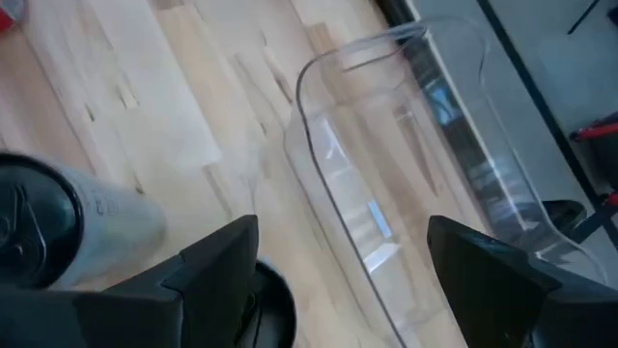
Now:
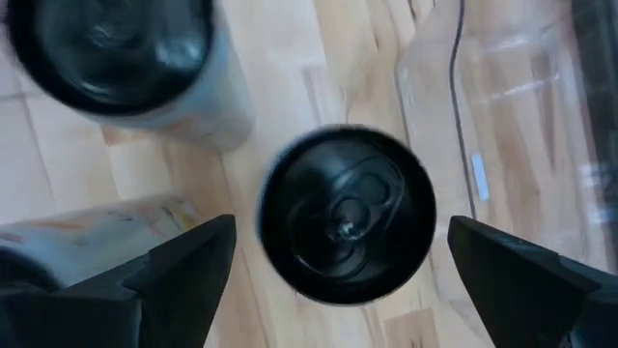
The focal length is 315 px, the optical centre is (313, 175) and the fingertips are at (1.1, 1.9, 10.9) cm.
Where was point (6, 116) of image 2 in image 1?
out of view
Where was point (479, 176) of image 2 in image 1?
[379, 218]
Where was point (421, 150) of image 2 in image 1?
[324, 208]
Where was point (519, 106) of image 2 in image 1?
[394, 152]
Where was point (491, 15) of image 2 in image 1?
[352, 87]
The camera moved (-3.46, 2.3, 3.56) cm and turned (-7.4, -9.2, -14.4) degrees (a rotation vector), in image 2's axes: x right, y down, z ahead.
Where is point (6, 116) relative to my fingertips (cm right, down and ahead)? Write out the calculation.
Same point in image 1: out of view, so can't triangulate
Depth by eye: about 22.1 cm
Right of the camera: about -21.8 cm
Down from the camera: about -4.2 cm
Offset = (right, down, depth) - fingertips = (-21.8, -4.2, 22.1) - (1.1, 1.9, 10.9) = (-22.9, -6.1, 11.2) cm
Would closing now pinch that exact spot? no
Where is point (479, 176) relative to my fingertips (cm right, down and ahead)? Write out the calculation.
Same point in image 1: (379, 218)
Lens distortion: small
With the camera's turn undone = (379, 218) rotated by (7.4, 9.2, 14.4) degrees = (424, 200)
Shift in x = 424 - 479 = -55 px
Pixels from centre = 424 - 313 = 111 px
Depth = (focal length * move right - pixels from centre * move ahead) / shift = (315 * (-3.46) - 111 * 3.56) / (-55) = (-1089.9 - 395.16) / (-55) = -1485.06 / (-55) = 27.0 cm
Right of the camera = (x - centre x) * depth / focal length = (479 - 313) * 27.0 / 315 = 14.2 cm
Down from the camera = (y - centre y) * depth / focal length = (176 - 175) * 27.0 / 315 = 0.1 cm
Offset = (right, down, depth) - fingertips = (14.2, 0.1, 27.0) - (1.1, 1.9, 10.9) = (13.1, -1.8, 16.1) cm
Would closing now pinch that exact spot? no
